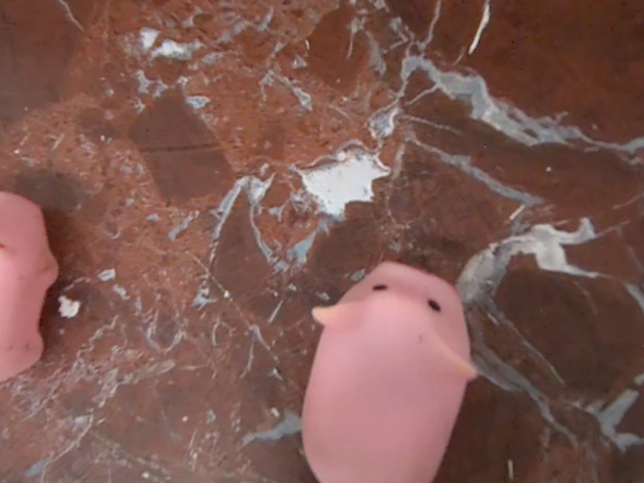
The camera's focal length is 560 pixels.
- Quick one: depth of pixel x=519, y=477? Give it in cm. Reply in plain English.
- Pixel x=519, y=477 is at a depth of 12.5cm.
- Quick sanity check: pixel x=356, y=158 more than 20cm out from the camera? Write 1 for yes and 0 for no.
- 0
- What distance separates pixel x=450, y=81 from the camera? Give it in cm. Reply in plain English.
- Pixel x=450, y=81 sits 14.2cm from the camera.
